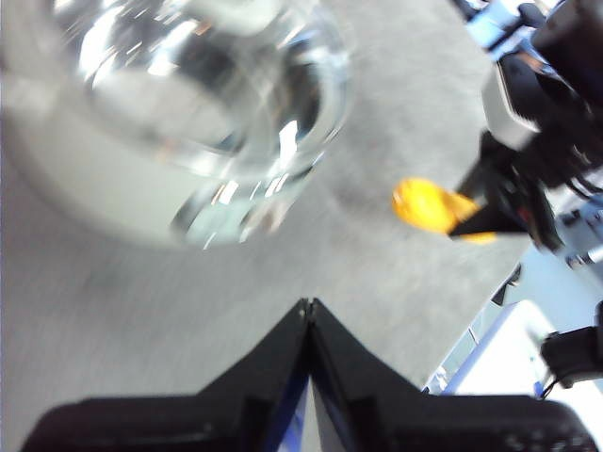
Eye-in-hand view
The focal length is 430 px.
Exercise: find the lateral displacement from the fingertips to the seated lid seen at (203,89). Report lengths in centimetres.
Roughly 10.9 cm to the left for the seated lid seen at (203,89).
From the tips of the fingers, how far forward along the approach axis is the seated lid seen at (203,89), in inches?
13.8 in along the approach axis.
